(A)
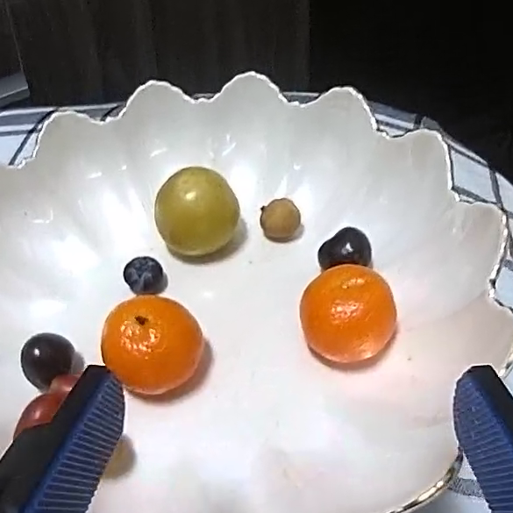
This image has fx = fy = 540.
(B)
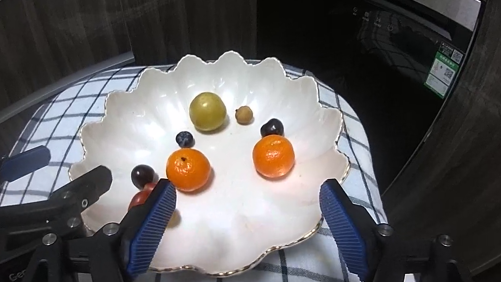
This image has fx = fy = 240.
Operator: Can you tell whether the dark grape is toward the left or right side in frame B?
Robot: Left
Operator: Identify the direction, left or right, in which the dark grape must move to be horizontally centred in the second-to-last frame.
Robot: Right
